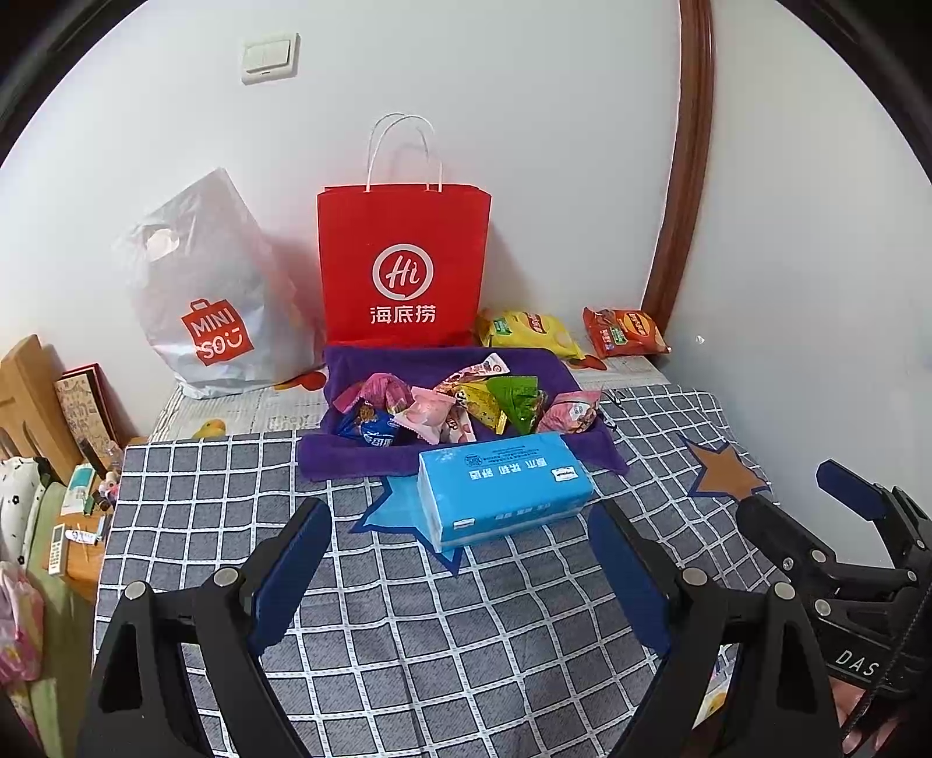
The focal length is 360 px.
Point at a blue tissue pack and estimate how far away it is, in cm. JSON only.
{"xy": [483, 490], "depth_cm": 31.4}
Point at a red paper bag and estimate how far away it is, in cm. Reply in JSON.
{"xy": [402, 251], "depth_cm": 44.9}
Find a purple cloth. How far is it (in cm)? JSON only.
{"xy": [325, 456], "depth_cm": 35.9}
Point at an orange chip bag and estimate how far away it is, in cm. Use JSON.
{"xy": [616, 333], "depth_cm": 65.9}
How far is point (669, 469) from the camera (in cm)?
42.3
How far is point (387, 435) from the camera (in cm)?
38.4
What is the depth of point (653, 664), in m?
0.23
